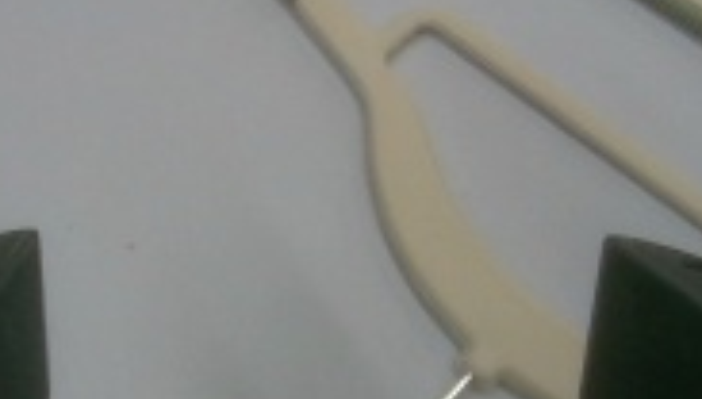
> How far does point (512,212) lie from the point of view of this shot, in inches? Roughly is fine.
It's 8 in away.
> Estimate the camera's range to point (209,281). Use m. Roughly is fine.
Close to 0.19 m.
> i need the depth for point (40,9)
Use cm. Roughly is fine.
Point (40,9) sits about 22 cm away.
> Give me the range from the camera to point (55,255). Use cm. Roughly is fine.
I'd say 19 cm.
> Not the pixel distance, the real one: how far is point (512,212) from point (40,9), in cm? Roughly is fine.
Approximately 14 cm.
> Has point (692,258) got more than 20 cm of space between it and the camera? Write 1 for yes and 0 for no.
0
